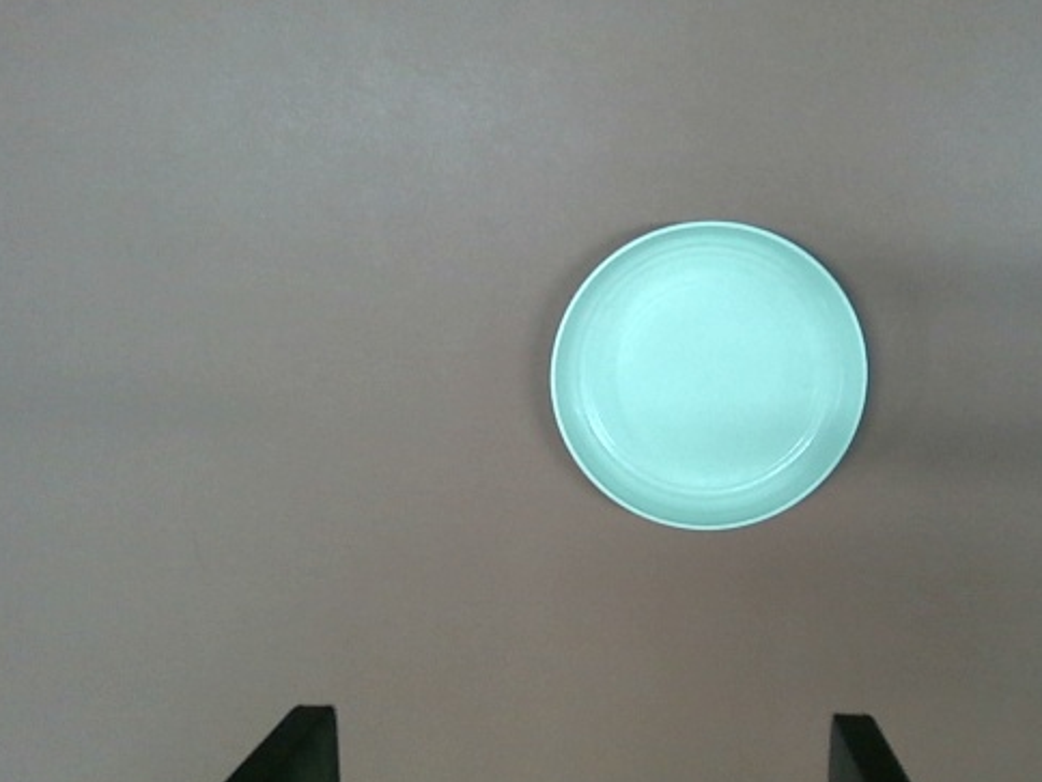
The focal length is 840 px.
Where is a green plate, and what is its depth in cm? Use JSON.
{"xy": [711, 354], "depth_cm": 54.8}
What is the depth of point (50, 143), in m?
0.527
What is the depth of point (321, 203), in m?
0.533
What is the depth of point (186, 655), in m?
0.628
